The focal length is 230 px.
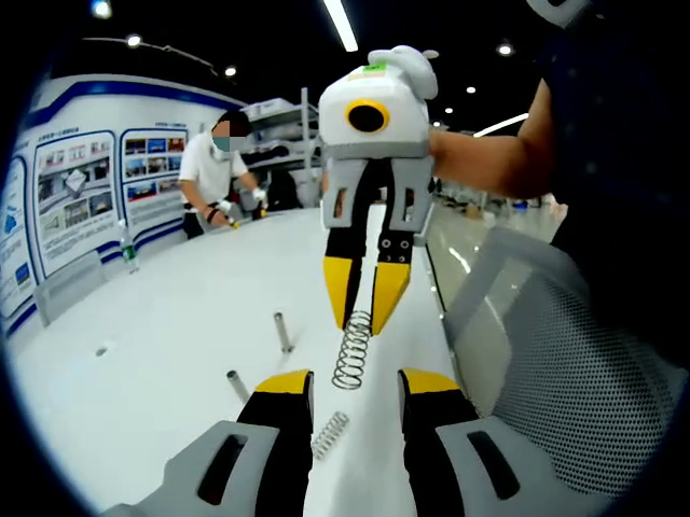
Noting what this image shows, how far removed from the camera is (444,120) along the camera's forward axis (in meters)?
4.294

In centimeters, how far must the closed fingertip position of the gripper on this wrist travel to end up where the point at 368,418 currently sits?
11.5

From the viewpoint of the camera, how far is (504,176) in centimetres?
23.7

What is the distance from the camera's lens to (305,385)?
87 millimetres

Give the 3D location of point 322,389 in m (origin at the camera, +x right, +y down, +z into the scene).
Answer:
(-0.031, 0.137, 0.222)

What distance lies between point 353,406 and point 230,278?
0.453 m

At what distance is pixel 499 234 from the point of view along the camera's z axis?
253mm

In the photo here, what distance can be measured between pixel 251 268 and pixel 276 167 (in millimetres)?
2046

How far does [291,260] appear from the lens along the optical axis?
616 mm

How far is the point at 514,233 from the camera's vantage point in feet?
0.755

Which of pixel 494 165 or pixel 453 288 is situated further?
pixel 453 288

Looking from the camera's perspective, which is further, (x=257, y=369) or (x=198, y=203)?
(x=198, y=203)

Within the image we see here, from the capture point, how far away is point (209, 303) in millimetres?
401

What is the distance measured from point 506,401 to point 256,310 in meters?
0.398

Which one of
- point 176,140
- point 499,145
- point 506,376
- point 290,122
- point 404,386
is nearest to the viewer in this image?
point 404,386

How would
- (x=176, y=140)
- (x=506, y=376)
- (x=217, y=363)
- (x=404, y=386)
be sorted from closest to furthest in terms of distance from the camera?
1. (x=404, y=386)
2. (x=506, y=376)
3. (x=217, y=363)
4. (x=176, y=140)

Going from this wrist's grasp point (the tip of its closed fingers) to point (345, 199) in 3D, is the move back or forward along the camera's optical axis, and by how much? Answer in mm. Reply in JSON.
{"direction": "forward", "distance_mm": 45}

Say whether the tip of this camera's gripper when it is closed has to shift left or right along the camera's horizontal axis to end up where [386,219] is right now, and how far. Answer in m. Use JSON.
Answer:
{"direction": "right", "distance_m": 0.020}

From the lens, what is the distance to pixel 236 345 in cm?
28.8

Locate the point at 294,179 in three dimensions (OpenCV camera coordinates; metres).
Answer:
(-0.584, -0.879, 2.200)

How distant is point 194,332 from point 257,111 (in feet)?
8.641

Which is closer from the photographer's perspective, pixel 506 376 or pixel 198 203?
pixel 506 376

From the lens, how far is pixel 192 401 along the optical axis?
0.603 feet

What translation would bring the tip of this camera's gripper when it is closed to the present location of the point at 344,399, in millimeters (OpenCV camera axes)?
(-11, 83, 94)

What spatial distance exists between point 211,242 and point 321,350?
89.8cm

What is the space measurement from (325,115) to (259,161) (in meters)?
2.375

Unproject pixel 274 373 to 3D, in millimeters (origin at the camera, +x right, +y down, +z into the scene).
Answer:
(-93, 132, 243)
